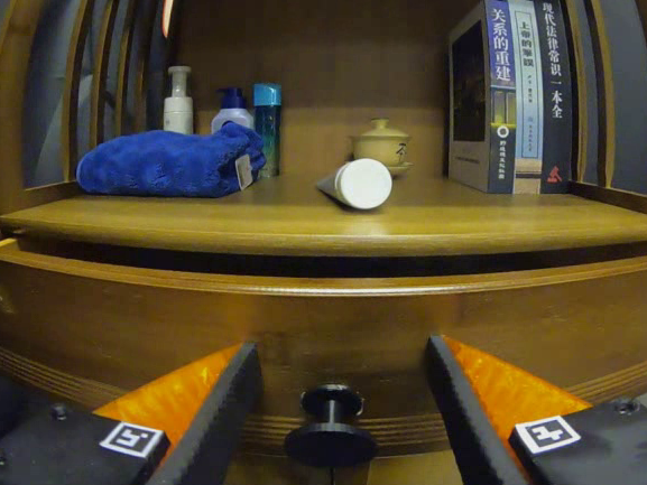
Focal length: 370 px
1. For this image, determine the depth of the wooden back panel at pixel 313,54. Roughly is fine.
50 cm
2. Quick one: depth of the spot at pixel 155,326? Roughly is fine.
16 cm
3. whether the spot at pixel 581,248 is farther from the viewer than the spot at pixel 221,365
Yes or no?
Yes
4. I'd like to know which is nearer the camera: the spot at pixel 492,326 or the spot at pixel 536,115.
The spot at pixel 492,326
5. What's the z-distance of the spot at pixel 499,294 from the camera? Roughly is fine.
15 cm
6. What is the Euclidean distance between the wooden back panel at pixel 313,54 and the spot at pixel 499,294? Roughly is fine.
51 cm
